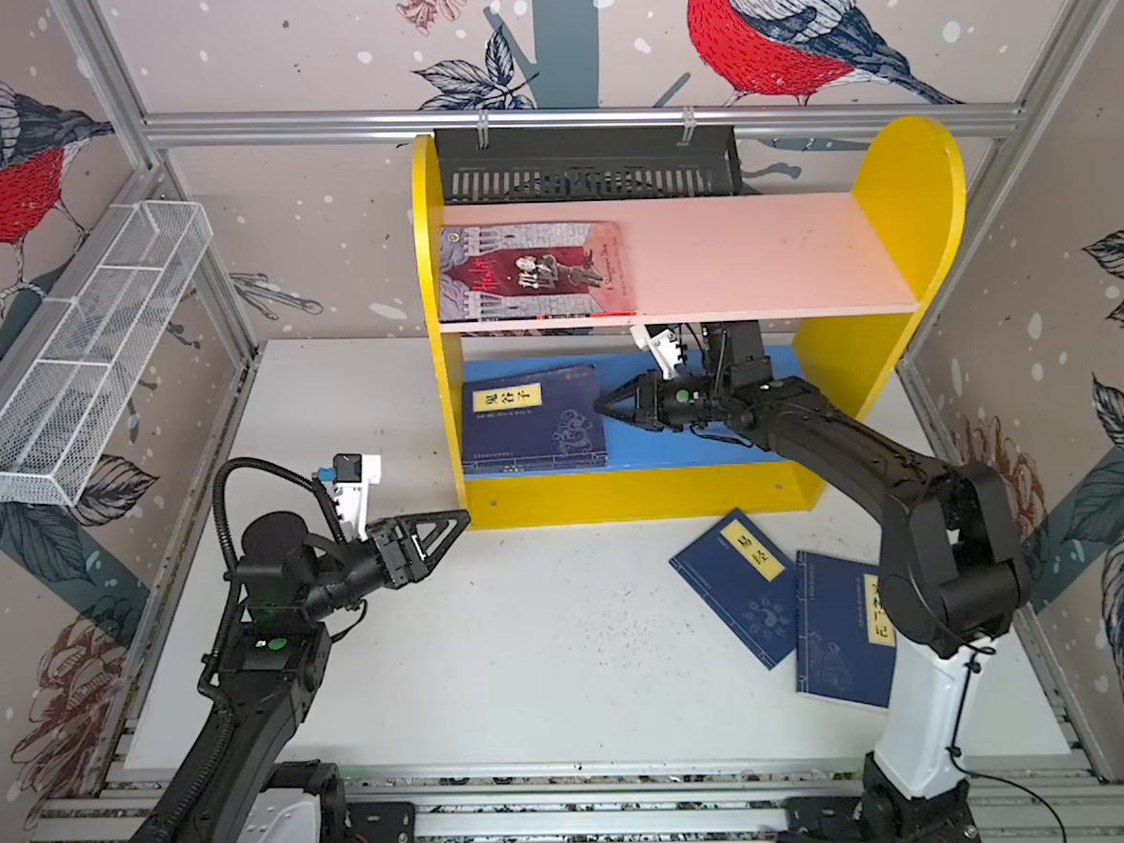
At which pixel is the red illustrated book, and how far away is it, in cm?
(551, 268), 72.4 cm
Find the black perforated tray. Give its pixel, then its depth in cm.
(656, 163), 95.7 cm
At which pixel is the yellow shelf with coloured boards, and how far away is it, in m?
(840, 286), 0.721 m
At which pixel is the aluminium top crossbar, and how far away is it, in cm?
(929, 121), 67.8 cm
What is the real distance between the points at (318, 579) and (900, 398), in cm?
96.5
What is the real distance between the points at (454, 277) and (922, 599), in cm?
50.6
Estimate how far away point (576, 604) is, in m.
0.923
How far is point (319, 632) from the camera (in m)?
0.634
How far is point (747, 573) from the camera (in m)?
0.937
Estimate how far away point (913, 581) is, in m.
0.529
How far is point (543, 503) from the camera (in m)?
1.004
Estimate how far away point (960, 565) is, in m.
0.544
